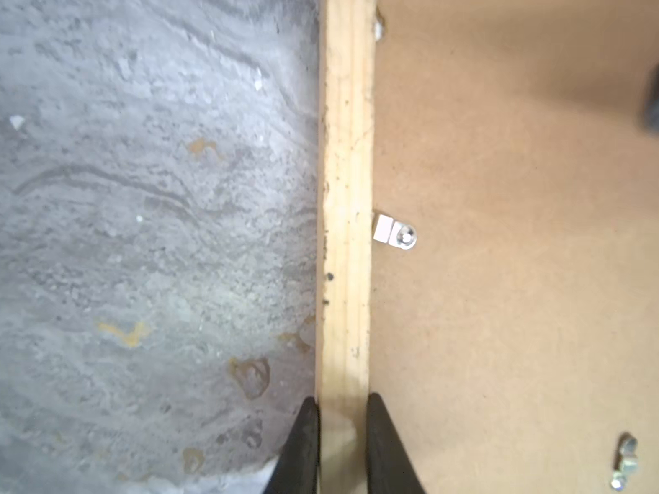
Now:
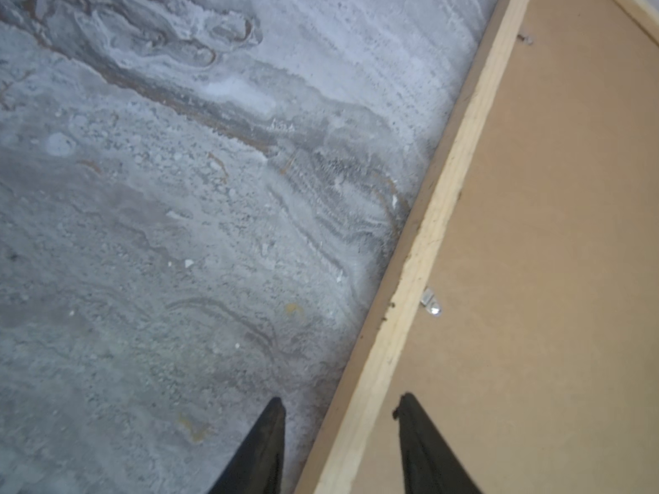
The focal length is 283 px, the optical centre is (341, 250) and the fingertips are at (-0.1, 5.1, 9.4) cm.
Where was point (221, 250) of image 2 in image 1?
[57, 87]
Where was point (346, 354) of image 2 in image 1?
[302, 191]
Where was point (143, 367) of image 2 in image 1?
[22, 278]
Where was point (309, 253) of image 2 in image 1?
[198, 54]
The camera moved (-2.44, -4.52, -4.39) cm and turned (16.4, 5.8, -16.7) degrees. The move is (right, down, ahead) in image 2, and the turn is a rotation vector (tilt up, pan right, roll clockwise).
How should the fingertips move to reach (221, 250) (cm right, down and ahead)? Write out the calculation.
Same point in image 1: (57, 87)
Lens distortion: small
Without the rotation = (57, 87) rotated by (-16.4, -5.8, 16.7) degrees = (91, 100)
Parallax in y = 100 - 250 = -150 px
Pixels from centre = 100 - 250 = -150 px
Depth = (focal length · move down - pixels from centre · move ahead) / parallax = (283 · (-4.52) - (-150) · (-4.39)) / (-150) = (-1279.16 - 658.5) / (-150) = -1937.66 / (-150) = 12.9 cm
Right of the camera = (x - centre x) · depth / focal length = (221 - 341) · 12.9 / 283 = -5.5 cm
Down from the camera = (y - centre y) · depth / focal length = (250 - 250) · 12.9 / 283 = 0.0 cm
Offset = (right, down, depth) - fingertips = (-5.5, 0.0, 12.9) - (-0.1, 5.1, 9.4) = (-5.4, -5.1, 3.5) cm
If I closed now, would that point be between the fingertips? no
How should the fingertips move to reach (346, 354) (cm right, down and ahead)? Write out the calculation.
Same point in image 1: (302, 191)
Lens distortion: small, but non-square pixels can throw off triangulation
Depth ≈ 14.4 cm
Right of the camera ≈ 0.2 cm
Down from the camera ≈ 4.9 cm
Offset = (right, down, depth) - fingertips = (0.2, 4.9, 14.4) - (-0.1, 5.1, 9.4) = (0.3, -0.2, 5.0) cm
If I closed now, would that point be between the fingertips? no
